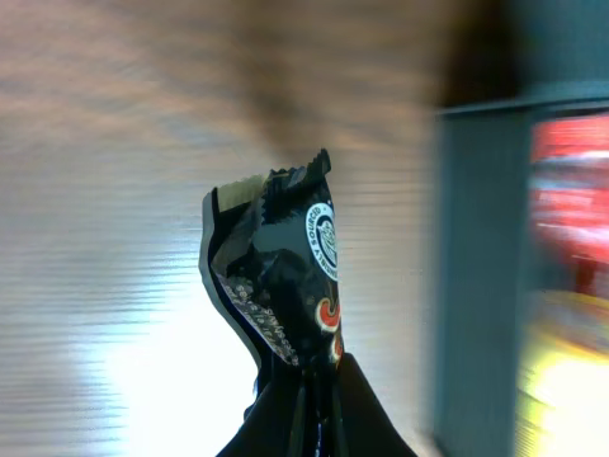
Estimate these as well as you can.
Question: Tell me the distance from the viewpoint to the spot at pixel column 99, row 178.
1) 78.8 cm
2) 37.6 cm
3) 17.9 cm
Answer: 3

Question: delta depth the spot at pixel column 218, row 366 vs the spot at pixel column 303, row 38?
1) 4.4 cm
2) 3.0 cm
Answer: 2

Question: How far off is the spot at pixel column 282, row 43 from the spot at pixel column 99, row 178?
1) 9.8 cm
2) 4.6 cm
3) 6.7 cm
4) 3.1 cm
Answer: 1

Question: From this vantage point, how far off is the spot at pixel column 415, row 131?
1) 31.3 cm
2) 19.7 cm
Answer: 2

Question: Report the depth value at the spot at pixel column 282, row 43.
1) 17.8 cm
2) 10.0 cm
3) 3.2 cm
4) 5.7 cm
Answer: 1

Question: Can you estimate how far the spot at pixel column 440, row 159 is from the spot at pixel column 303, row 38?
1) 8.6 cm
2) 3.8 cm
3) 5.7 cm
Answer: 1

